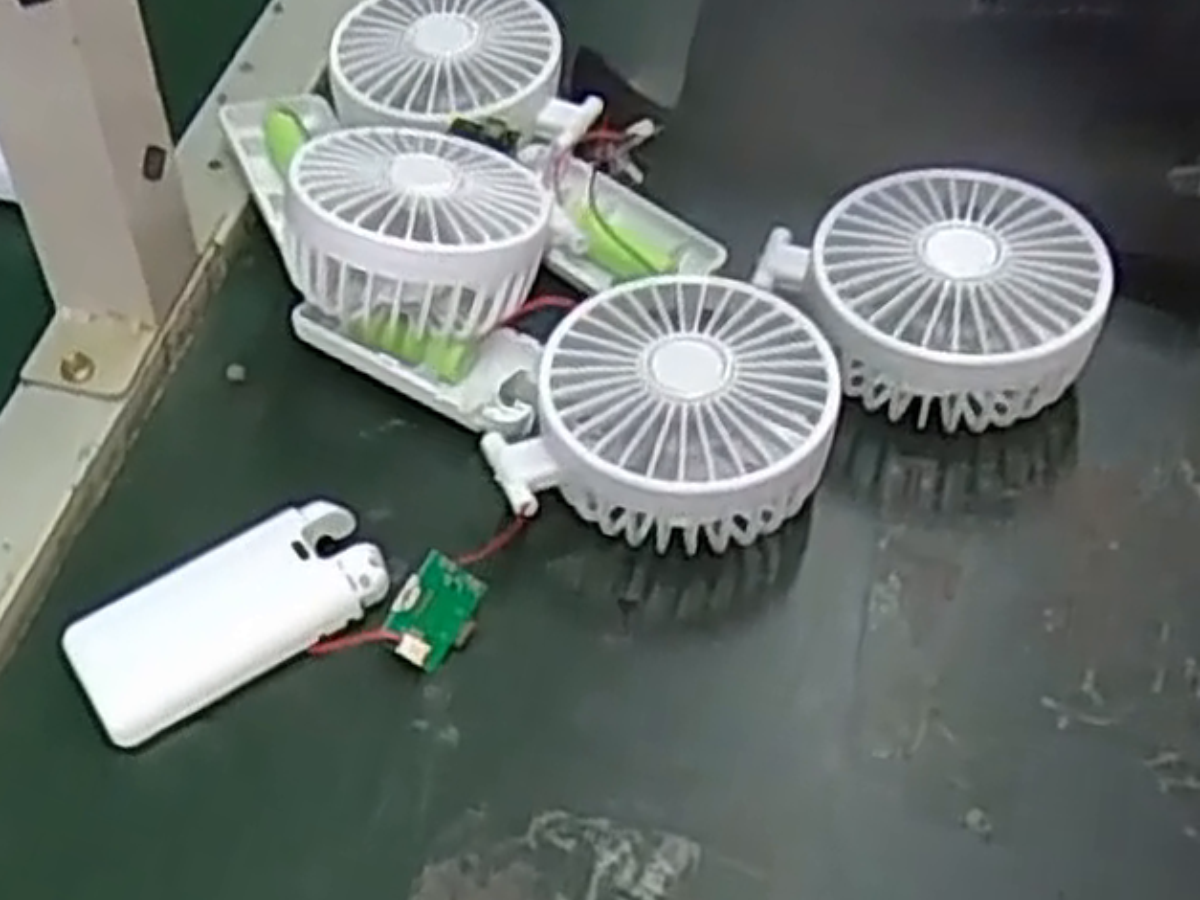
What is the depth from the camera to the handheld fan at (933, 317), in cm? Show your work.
Edges: (754, 278), (1115, 278)
True size across the view ≈ 11.6 cm
Size in the image = 1115 - 754 = 361 px
Focal length ≈ 1470 px
Depth = focal length × true size / size in the image = 1470 × 11.6 / 361 = 47.2 cm
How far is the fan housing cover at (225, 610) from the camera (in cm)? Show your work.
Edges: (86, 700), (375, 545)
True size across the view ≈ 9.9 cm
Size in the image = √((375 - 86)² + (700 - 545)²) = 328 px
Depth = focal length × true size / size in the image = 1470 × 9.9 / 328 = 44.4 cm
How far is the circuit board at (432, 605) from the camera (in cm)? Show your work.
Edges: (461, 565), (404, 661)
True size across the view ≈ 3.3 cm
Size in the image = √((461 - 404)² + (661 - 565)²) = 112 px
Depth = focal length × true size / size in the image = 1470 × 3.3 / 112 = 43.3 cm
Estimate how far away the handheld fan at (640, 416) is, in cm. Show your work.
Edges: (483, 435), (835, 432)
True size across the view ≈ 10.9 cm
Size in the image = √((835 - 483)² + (435 - 432)²) = 352 px
Depth = focal length × true size / size in the image = 1470 × 10.9 / 352 = 45.5 cm
